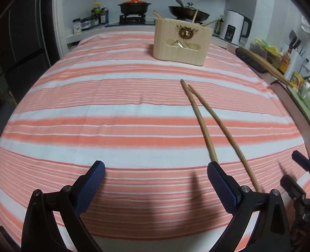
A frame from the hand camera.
Estimate the true distance between the spot at (104, 210) and the cream utensil holder near (181, 43). -> About 38.3 cm, straight-line.
Please determine whether the cream utensil holder near (181, 43) is closer to the camera than the spot at (115, 226). -> no
Tell me the distance from the viewpoint to the spot at (102, 104). -> 19.5 cm.
How far into the scene is the spot at (145, 79), counting from the camera? -> It's about 24.7 cm away.
Report the depth value at the spot at (147, 52). -> The depth is 36.1 cm.
Estimate depth: the spot at (104, 210). -> That's 10.0 cm.
Would the spot at (245, 88) be more than 60 cm from the camera in this shot? -> no
Say the depth of the spot at (101, 208). -> I'd say 10.0 cm.
